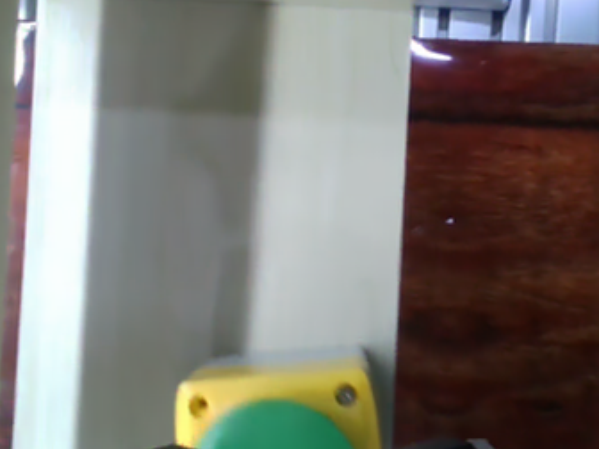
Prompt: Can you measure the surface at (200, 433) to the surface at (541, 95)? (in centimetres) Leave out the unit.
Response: 41.8

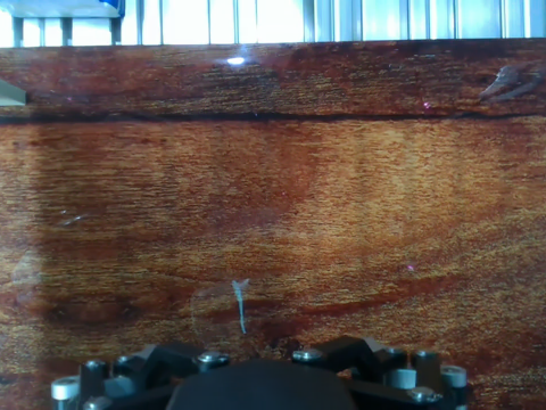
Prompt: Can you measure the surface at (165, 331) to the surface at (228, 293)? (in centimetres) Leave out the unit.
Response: 6.0

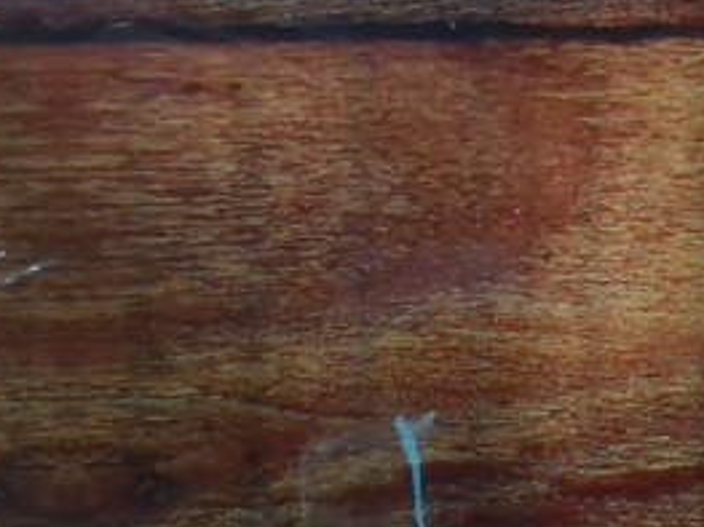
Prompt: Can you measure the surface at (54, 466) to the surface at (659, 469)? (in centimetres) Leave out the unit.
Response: 21.0

